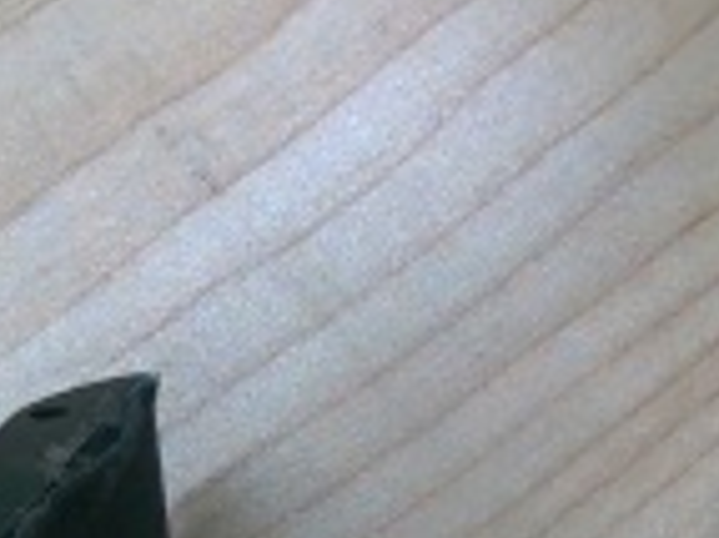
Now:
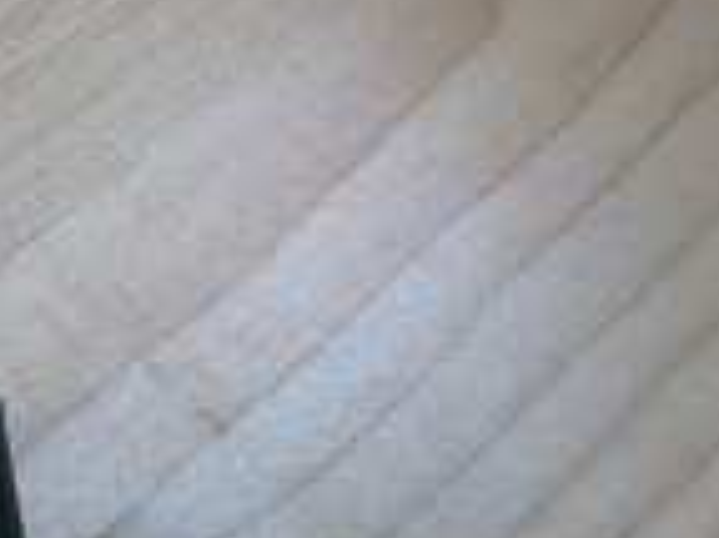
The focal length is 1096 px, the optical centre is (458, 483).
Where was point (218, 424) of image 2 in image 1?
[214, 185]
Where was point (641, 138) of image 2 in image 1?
out of view
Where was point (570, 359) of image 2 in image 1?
[542, 153]
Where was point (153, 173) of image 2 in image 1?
out of view
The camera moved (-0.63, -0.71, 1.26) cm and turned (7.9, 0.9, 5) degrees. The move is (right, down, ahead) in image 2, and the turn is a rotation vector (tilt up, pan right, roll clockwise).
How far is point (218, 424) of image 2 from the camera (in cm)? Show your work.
Same point in image 1: (214, 185)
Lens distortion: small
Without the rotation = (214, 185) rotated by (-7.9, -0.9, -5) degrees = (184, 364)
Parallax in y = 364 - 424 = -60 px
Pixels from centre = 364 - 483 = -119 px
Depth = (focal length * move down - pixels from centre * move ahead) / parallax = (1096 * (-0.71) - (-119) * 1.26) / (-60) = (-778.16 - (-149.94)) / (-60) = -628.22 / (-60) = 10.5 cm
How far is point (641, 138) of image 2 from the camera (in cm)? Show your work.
Same point in image 1: out of view, so can't triangulate
Depth ≈ 11.8 cm
